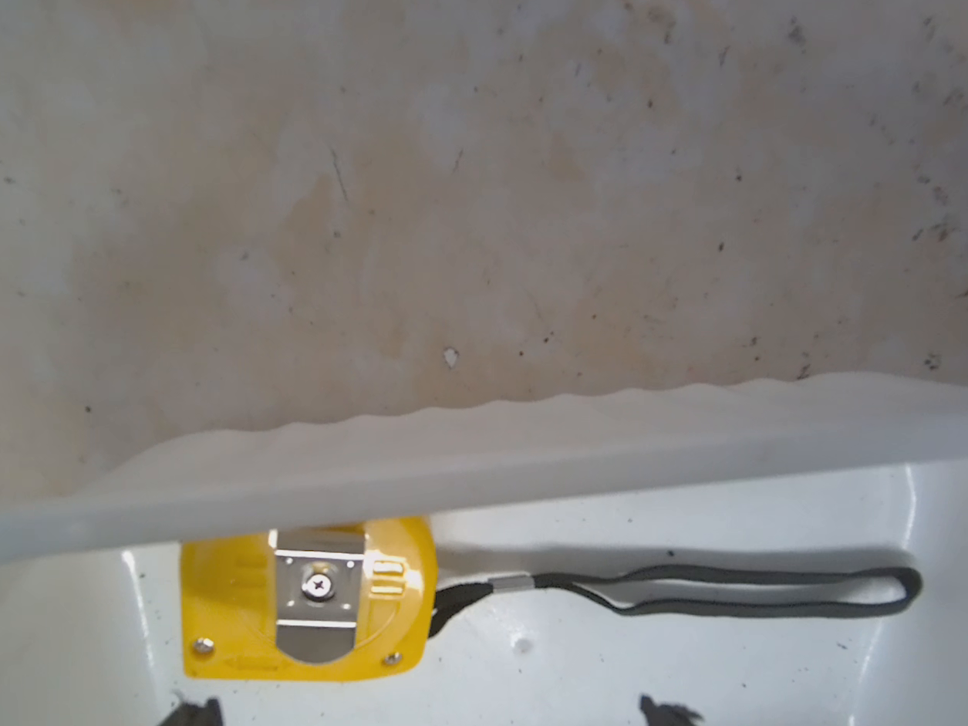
Quick one: lateral offset from the jaws to the yellow tape measure at (302, 606)?
Answer: 0.9in left
on the wrist cam picture how far up or down is the yellow tape measure at (302, 606) from where the fingers aim
Answer: 0.3in up
In gripper-forward terms, how far away is the yellow tape measure at (302, 606) from the tips?
Answer: ~0.8in
